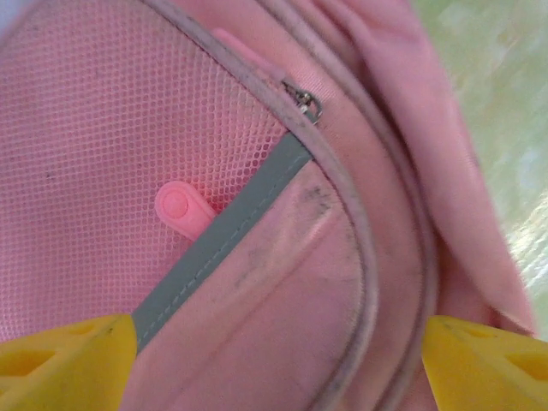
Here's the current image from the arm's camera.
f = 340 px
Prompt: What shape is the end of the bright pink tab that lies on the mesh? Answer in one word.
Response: Round

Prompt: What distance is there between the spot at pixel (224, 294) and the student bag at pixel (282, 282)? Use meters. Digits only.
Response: 0.018

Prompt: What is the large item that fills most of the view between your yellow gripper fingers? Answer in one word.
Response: Bag

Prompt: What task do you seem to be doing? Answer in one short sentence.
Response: I seem to be reaching for a pink bag, perhaps to grasp it or work its zipper.

